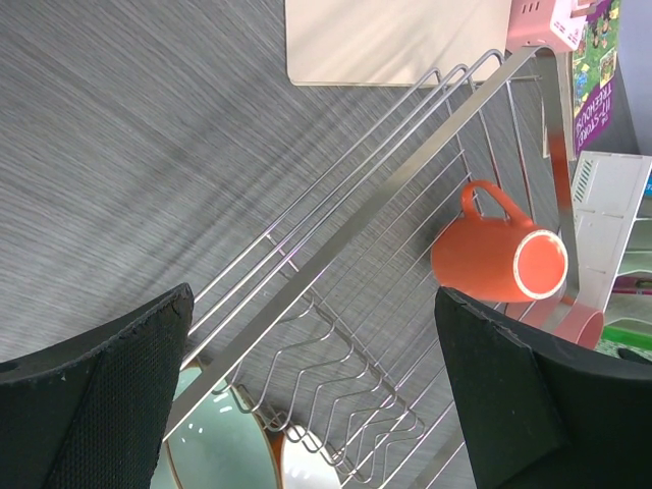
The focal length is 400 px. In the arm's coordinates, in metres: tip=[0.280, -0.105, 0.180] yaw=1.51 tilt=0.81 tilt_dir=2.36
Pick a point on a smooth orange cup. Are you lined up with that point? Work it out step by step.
Smooth orange cup: pixel (494, 259)
Spot straight below the gripper: (183, 214)
Offset right in the image ≈ 0.222 m
Offset up in the image ≈ -0.047 m
Image right, in the arm's axes = (cos(yaw), sin(yaw)) = (cos(1.51), sin(1.51)) = (0.061, 0.998)
Image up, in the arm's axes = (-sin(yaw), cos(yaw)) = (-0.998, 0.061)
Move = offset right × image right + offset up × image up = 0.222 × (0.061, 0.998) + (-0.047) × (-0.998, 0.061) = (0.060, 0.219) m
Goal = tip + move = (0.280, -0.105) + (0.060, 0.219) = (0.340, 0.114) m
Length of the move = √(0.060² + 0.219²) = 0.227 m
Lined up (within 0.02 m)? 0.227 ≥ 0.02, so no
